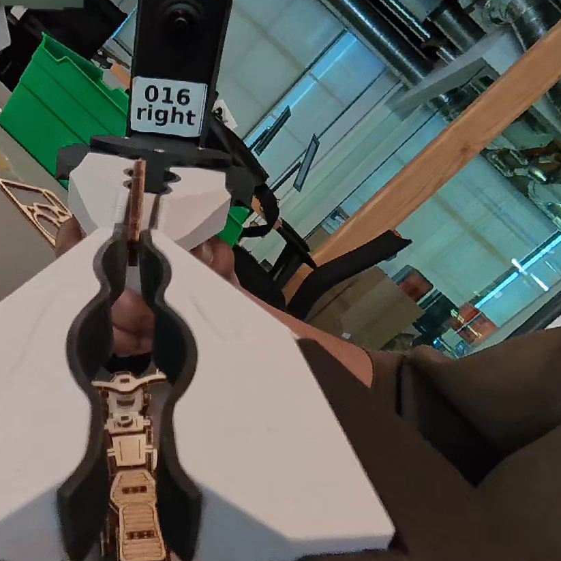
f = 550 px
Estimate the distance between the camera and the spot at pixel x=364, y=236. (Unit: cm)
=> 303.9
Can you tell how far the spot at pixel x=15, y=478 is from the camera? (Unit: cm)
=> 6.4
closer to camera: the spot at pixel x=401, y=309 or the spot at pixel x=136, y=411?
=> spot at pixel x=136, y=411
